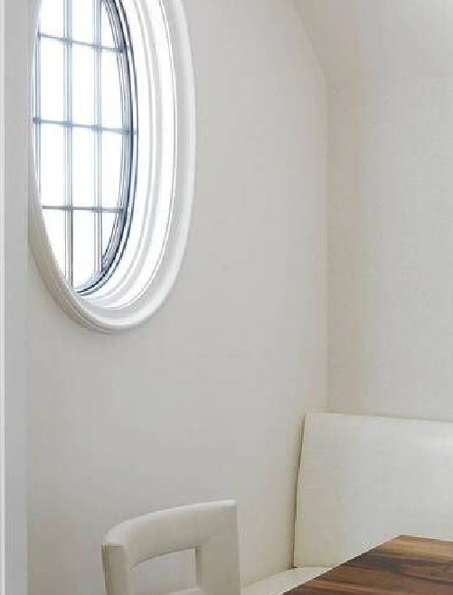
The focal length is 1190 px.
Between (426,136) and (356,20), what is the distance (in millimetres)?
462

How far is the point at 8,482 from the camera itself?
2.14 m

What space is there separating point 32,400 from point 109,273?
572 millimetres

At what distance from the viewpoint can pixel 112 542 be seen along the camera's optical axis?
2718 millimetres

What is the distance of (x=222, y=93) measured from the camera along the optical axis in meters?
3.65

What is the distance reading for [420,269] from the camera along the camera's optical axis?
4.08m

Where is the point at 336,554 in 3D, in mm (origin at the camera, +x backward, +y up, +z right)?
(-3921, -837, 361)

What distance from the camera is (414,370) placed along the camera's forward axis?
4100mm

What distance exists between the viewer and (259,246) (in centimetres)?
386

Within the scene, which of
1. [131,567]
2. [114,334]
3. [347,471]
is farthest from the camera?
[347,471]

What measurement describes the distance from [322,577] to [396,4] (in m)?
1.91

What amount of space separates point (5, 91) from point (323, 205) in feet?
7.38

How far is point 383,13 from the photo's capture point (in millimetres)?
3836

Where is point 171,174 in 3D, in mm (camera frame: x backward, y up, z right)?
(-3485, 359, -160)

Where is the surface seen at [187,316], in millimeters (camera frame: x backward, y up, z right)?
(-3538, -55, -114)

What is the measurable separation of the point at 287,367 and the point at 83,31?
135 centimetres

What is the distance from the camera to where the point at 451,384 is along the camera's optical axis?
158 inches

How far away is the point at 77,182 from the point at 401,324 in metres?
1.37

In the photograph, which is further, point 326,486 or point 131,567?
point 326,486

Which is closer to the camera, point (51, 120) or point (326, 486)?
point (51, 120)

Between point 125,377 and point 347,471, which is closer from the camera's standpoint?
point 125,377

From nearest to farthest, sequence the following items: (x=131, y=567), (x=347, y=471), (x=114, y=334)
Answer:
(x=131, y=567), (x=114, y=334), (x=347, y=471)

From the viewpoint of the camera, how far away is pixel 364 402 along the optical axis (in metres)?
4.21
